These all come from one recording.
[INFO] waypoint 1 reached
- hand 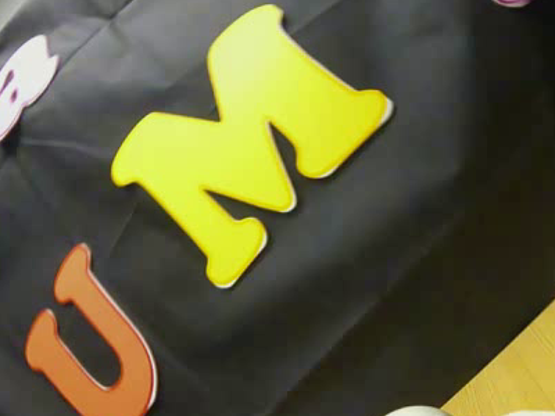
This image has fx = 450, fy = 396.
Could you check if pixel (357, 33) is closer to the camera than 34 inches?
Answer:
yes
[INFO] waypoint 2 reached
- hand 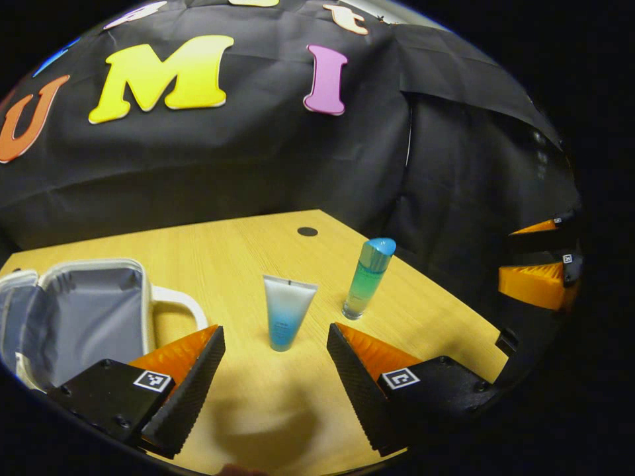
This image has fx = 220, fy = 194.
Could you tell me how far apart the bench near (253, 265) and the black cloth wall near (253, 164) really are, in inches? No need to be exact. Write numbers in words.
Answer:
twelve inches
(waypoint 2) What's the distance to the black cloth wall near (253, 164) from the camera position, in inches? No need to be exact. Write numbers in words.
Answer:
twenty inches
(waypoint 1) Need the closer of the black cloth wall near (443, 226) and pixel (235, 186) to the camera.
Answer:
the black cloth wall near (443, 226)
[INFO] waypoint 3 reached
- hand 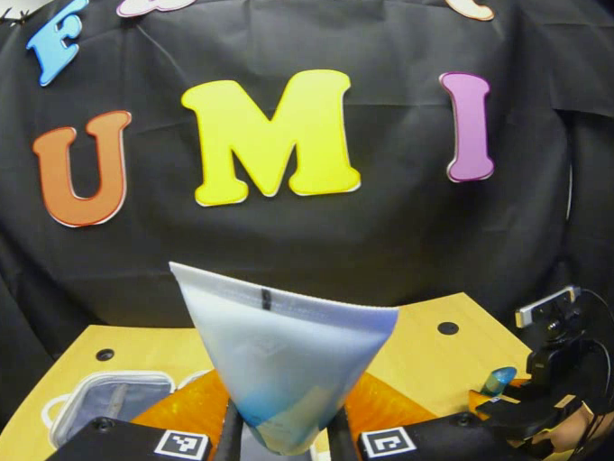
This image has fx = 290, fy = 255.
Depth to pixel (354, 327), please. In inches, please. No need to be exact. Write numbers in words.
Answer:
three inches
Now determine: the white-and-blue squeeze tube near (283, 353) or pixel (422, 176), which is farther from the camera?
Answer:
pixel (422, 176)
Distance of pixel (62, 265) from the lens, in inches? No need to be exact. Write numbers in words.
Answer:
twenty-one inches
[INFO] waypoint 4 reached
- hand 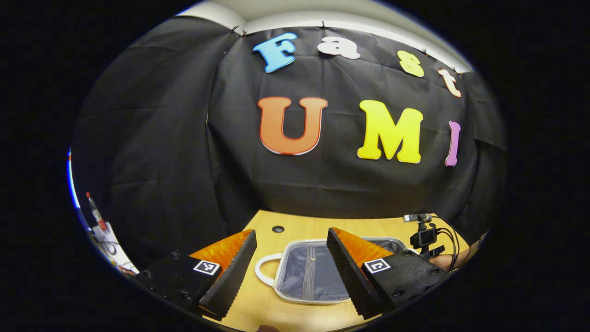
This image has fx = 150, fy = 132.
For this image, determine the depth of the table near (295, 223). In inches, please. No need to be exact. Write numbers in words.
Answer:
twenty-three inches
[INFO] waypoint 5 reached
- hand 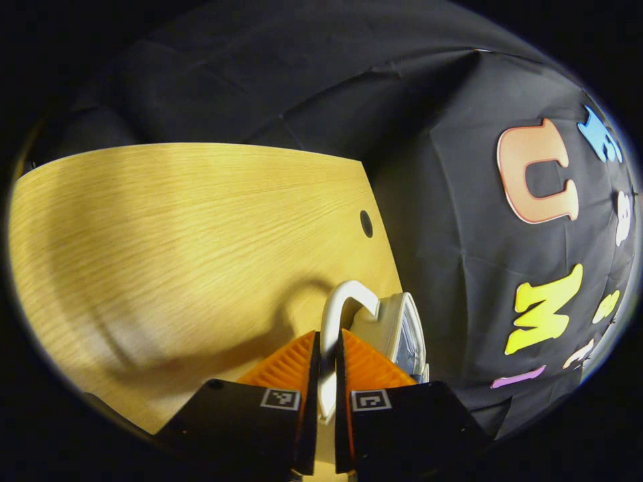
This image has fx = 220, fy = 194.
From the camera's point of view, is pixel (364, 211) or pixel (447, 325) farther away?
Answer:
pixel (447, 325)
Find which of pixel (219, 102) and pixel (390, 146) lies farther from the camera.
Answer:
pixel (390, 146)
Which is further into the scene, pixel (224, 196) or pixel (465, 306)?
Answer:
pixel (465, 306)
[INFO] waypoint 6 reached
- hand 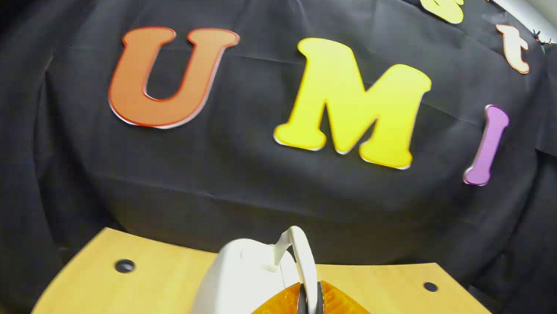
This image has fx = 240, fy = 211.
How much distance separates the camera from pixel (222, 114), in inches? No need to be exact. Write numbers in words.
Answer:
twenty inches
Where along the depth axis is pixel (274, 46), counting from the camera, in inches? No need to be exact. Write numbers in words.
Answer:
nineteen inches
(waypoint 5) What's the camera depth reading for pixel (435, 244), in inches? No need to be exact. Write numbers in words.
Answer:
eighteen inches
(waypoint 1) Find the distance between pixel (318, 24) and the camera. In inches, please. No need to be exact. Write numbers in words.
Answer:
twenty-three inches
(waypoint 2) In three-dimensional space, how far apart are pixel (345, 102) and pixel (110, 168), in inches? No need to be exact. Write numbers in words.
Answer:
twenty-seven inches
